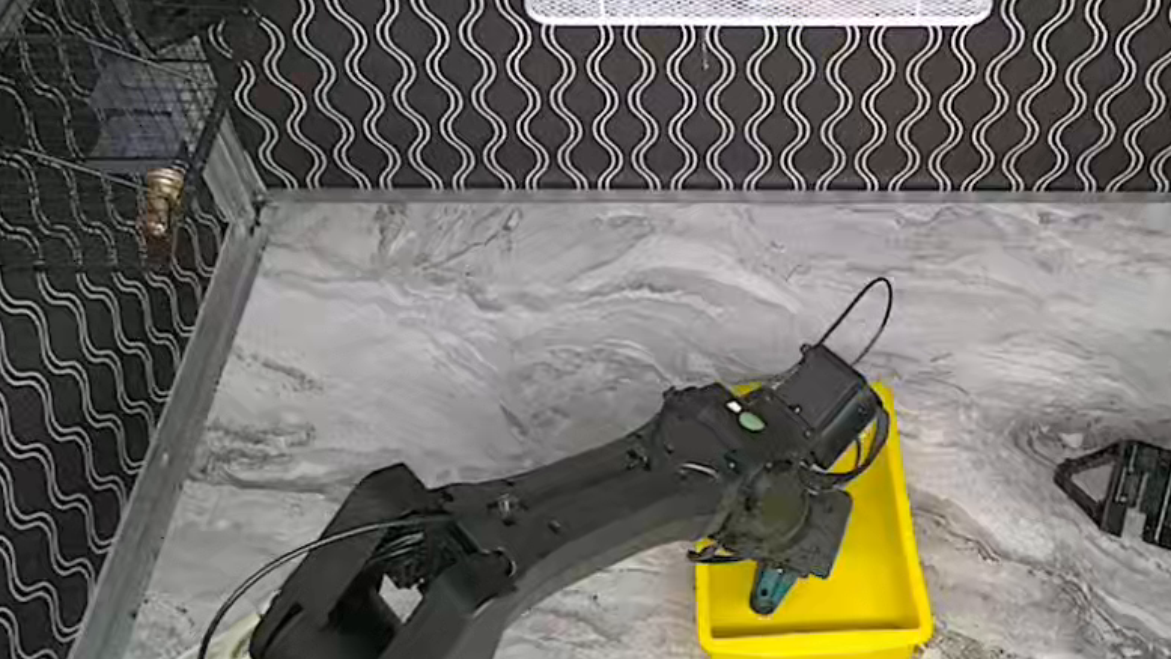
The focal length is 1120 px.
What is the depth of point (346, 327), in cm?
112.4
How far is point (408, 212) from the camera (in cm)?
121.6
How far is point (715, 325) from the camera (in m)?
1.120
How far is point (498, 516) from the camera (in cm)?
52.0
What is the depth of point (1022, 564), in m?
0.962
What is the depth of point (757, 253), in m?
1.186
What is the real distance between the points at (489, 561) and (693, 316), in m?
0.649
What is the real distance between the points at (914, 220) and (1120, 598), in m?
0.454
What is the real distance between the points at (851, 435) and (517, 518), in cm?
28.4
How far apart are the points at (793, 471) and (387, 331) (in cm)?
60.0
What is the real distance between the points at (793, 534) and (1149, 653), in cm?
34.9
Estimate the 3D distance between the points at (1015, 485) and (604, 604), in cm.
38.0
